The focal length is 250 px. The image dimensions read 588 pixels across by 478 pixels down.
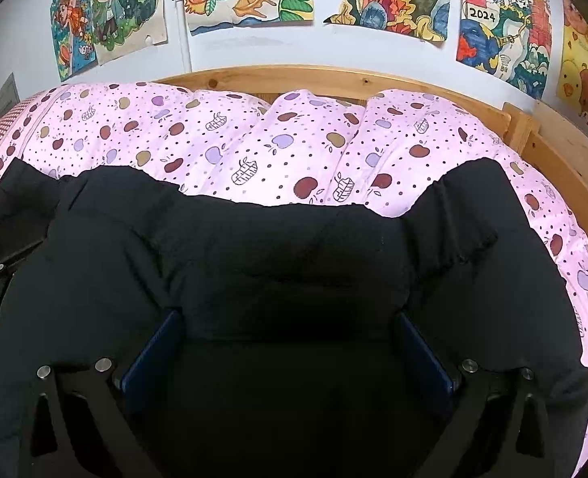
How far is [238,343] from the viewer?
9.8 cm

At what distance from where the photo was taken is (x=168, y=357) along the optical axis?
0.275 feet

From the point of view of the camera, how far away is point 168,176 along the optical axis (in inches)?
8.01

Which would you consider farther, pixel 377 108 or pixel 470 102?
pixel 470 102

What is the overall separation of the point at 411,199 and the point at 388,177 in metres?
0.03

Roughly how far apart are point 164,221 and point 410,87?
1.396ft

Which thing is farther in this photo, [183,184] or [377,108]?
[377,108]

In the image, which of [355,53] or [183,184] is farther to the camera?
[355,53]

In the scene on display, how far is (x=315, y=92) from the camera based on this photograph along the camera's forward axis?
0.38m

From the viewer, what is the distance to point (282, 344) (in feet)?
0.33

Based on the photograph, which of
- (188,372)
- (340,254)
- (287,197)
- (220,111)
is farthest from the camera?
(220,111)

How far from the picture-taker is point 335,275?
4.16 inches

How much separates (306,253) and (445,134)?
0.643 feet

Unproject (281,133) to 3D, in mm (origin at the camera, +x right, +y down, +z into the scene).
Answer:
(-11, -93, 207)

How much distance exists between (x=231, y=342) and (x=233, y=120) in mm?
214

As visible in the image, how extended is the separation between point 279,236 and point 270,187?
0.273ft

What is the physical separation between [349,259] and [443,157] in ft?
0.48

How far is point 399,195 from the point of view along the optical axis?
0.17m

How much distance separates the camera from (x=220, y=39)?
1.215 ft

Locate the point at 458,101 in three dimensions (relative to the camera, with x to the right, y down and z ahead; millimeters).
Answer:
(298, -245, 324)

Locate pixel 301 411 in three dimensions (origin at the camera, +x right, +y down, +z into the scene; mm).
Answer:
(3, 61, 72)

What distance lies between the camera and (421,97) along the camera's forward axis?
0.879ft

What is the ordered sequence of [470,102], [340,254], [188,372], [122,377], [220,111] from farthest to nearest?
[470,102], [220,111], [340,254], [188,372], [122,377]
